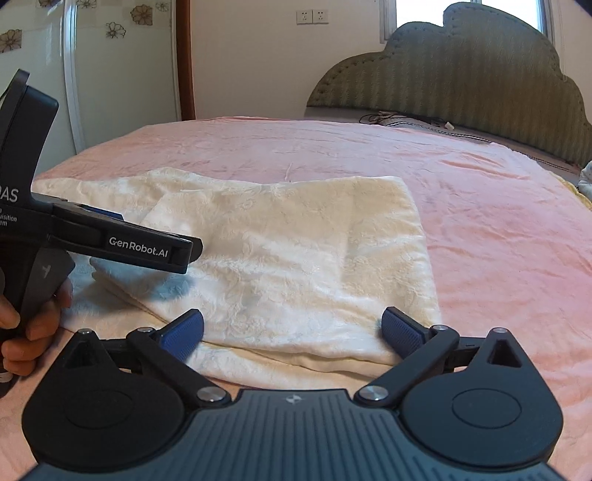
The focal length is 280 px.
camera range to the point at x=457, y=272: 0.19 metres
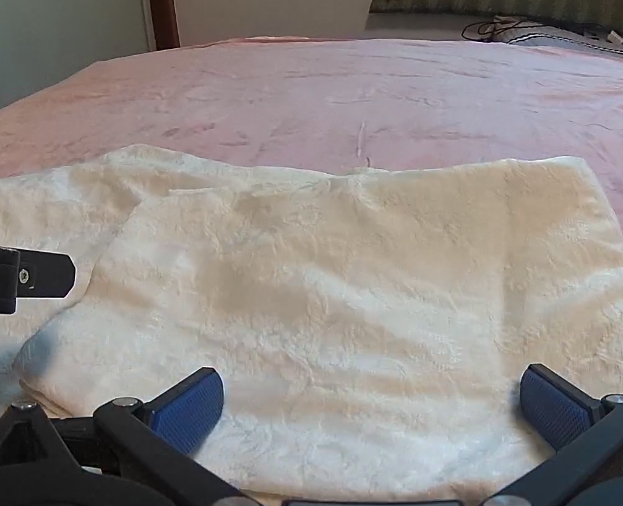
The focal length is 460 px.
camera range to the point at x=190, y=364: 0.16 metres
